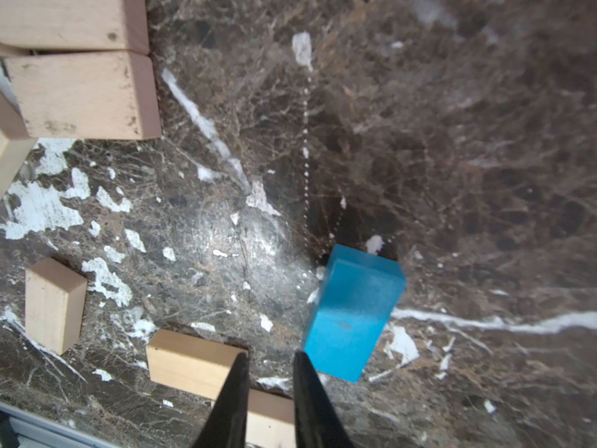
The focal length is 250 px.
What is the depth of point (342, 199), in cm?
10.9
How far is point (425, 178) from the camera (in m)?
0.100
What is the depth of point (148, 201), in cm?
13.1
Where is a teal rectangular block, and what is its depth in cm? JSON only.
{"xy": [362, 285], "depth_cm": 10.5}
